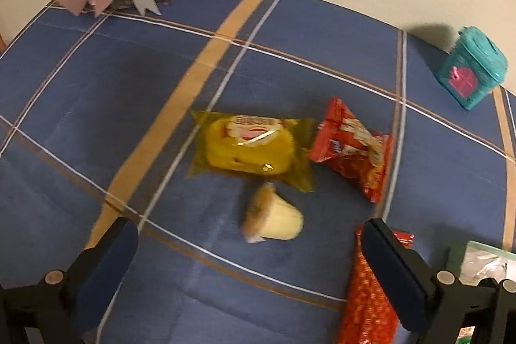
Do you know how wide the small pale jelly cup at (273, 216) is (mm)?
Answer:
My estimate is 43 mm.
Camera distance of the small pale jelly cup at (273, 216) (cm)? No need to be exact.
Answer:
It's roughly 19 cm from the lens.
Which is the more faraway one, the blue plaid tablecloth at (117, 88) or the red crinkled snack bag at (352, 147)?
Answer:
That's the blue plaid tablecloth.
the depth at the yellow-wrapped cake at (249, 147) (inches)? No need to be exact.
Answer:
Its depth is about 8 in.
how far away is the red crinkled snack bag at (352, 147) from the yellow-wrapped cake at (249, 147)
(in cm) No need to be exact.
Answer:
Looks like 9 cm.
